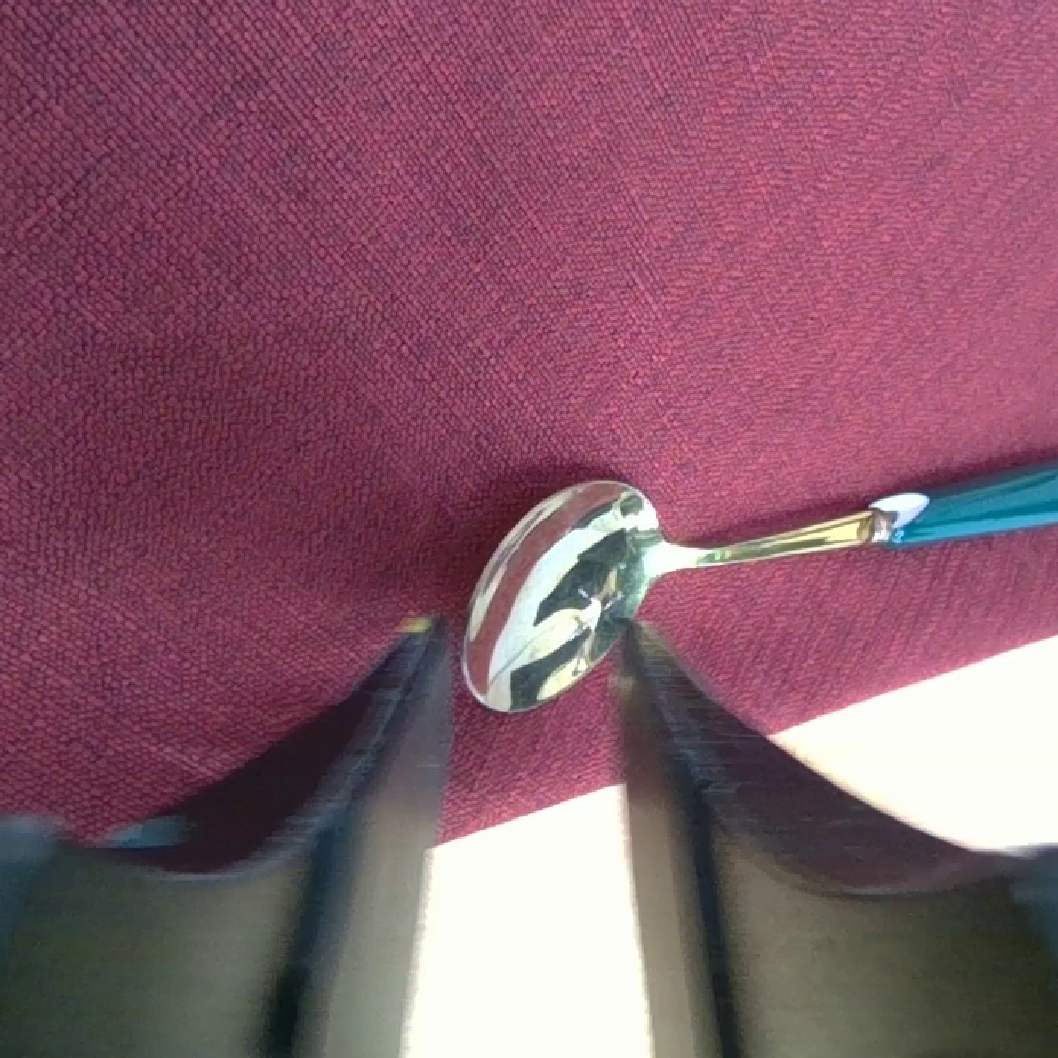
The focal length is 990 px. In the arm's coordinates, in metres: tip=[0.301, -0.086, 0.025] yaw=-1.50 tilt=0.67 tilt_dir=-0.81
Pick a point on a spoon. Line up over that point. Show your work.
Spoon: pixel (586, 553)
Going straight down, the gripper lands at: (516, 631)
Gap right in the image ≈ 0.014 m
Gap up in the image ≈ 0.009 m
Image right, in the arm's axes = (cos(yaw), sin(yaw)) = (cos(-1.50), sin(-1.50)) = (0.071, -0.997)
Image up, in the arm's axes = (-sin(yaw), cos(yaw)) = (0.997, 0.071)
Move = gap right · image right + gap up · image up = 0.014 · (0.071, -0.997) + 0.009 · (0.997, 0.071) = (0.010, -0.013) m
Target = tip + move = (0.301, -0.086) + (0.010, -0.013) = (0.311, -0.099) m
Length of the move = √(0.010² + (-0.013)²) = 0.016 m
Already lined up (within 0.02 m)? 0.016 < 0.02, so yes
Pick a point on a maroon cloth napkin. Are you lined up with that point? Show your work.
Maroon cloth napkin: pixel (127, 286)
Going straight down, the gripper lands at: (516, 631)
Gap right in the image ≈ -0.046 m
Gap up in the image ≈ 0.056 m
Image right, in the arm's axes = (cos(yaw), sin(yaw)) = (cos(-1.50), sin(-1.50)) = (0.071, -0.997)
Image up, in the arm's axes = (-sin(yaw), cos(yaw)) = (0.997, 0.071)
Move = gap right · image right + gap up · image up = -0.046 · (0.071, -0.997) + 0.056 · (0.997, 0.071) = (0.053, 0.050) m
Target = tip + move = (0.301, -0.086) + (0.053, 0.050) = (0.354, -0.036) m
Length of the move = √(0.053² + 0.050²) = 0.073 m
Lined up (within 0.02 m)? 0.073 ≥ 0.02, so no
